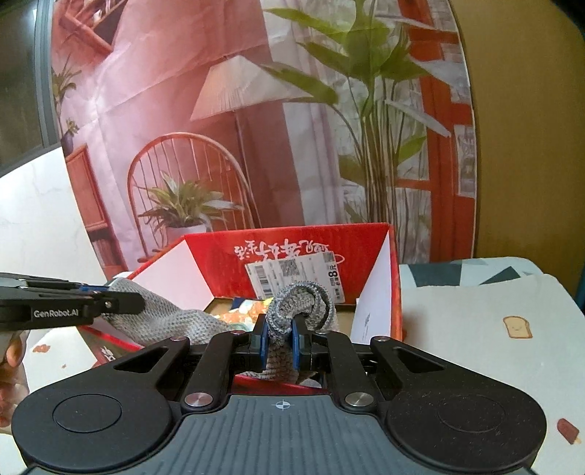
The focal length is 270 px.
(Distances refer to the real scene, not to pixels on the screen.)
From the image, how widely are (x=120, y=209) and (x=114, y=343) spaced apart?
2.419ft

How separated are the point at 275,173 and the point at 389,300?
46.1cm

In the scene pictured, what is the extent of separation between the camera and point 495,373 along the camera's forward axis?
0.698 ft

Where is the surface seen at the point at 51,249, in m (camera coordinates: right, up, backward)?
(-1.056, 0.029, -0.927)

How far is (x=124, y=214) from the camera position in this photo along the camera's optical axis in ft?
2.577

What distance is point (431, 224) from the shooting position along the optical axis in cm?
53.1

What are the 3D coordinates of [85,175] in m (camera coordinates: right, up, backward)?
(-0.704, 0.287, -0.764)

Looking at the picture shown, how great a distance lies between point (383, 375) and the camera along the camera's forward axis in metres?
0.074

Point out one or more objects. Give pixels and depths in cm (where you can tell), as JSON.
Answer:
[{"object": "patterned tablecloth", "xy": [475, 329], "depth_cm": 28.1}, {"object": "white label", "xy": [296, 277]}]

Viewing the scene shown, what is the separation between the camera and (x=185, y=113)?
571 millimetres

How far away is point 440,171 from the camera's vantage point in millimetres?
476

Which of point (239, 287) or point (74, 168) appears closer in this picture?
point (239, 287)

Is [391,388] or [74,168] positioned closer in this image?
[391,388]

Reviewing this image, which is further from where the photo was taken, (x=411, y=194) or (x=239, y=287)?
(x=411, y=194)

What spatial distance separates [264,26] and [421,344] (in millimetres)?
642

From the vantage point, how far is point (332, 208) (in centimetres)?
59.0

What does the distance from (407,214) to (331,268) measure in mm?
298

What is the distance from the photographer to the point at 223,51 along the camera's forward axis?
1.556ft
